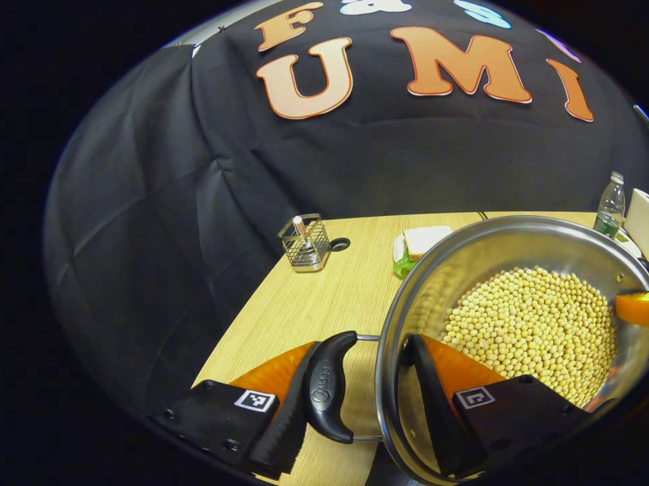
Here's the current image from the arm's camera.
Input: How far from the camera would you say the side handle located at (329, 391) is? No need to be exact.
Output: 0.08 m
Input: how far away is the surface at (249, 189) from the camera in this shot
No need to be exact.
Output: 0.68 m
Input: From this vantage point, how far off is the surface at (479, 237)? No need to be exact.
Output: 0.15 m
